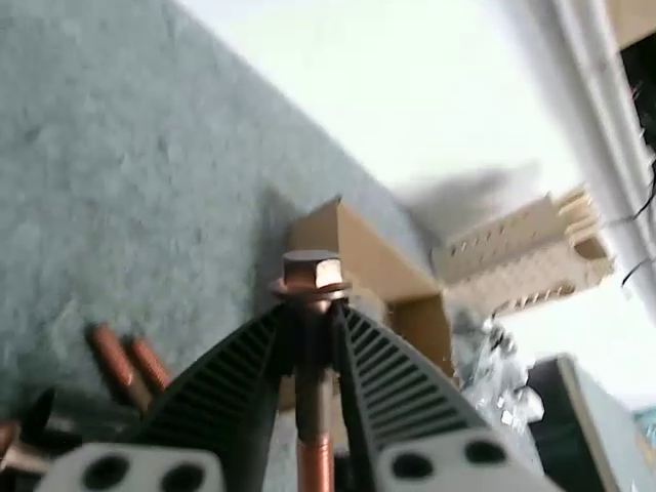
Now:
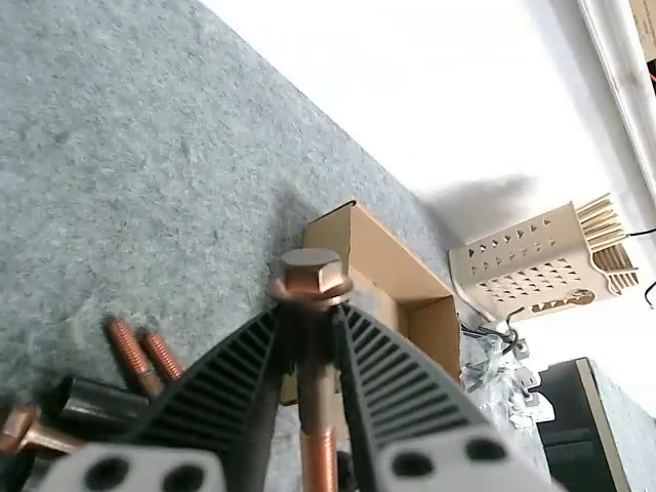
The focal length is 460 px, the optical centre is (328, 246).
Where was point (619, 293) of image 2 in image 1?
[598, 284]
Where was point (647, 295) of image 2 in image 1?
[624, 285]
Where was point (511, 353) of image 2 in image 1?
[499, 350]
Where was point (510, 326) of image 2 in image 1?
[496, 321]
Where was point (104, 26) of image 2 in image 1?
[72, 19]
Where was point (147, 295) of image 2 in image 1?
[129, 299]
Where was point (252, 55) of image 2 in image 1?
[227, 54]
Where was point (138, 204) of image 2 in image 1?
[116, 202]
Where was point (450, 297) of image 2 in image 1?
[438, 296]
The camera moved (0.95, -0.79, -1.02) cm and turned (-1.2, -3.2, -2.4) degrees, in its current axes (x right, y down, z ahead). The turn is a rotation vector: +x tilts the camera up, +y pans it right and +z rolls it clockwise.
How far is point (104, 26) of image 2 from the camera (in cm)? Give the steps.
Match in image 1: (72, 19)
Lens distortion: small
Corrected for the turn = (72, 19) rotated by (1.2, 3.2, 2.4) degrees = (112, 4)
Disparity in y = 4 − 26 = -22 px
Pixels from centre = 4 − 246 = -242 px
Depth = (focal length × move down − pixels from centre × move ahead) ÷ disparity = (460 × (-0.79) − (-242) × (-1.02)) ÷ (-22) = (-363.4 − 246.84) ÷ (-22) = -610.24 ÷ (-22) = 27.7 cm
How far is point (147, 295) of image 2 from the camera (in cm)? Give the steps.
Match in image 1: (129, 299)
Lens distortion: small
Corrected for the turn = (129, 299) rotated by (1.2, 3.2, 2.4) degrees = (157, 281)
Disparity in y = 281 − 295 = -14 px
Pixels from centre = 281 − 246 = 35 px
Depth = (focal length × move down − pixels from centre × move ahead) ÷ disparity = (460 × (-0.79) − 35 × (-1.02)) ÷ (-14) = (-363.4 − (-35.7)) ÷ (-14) = -327.7 ÷ (-14) = 23.4 cm
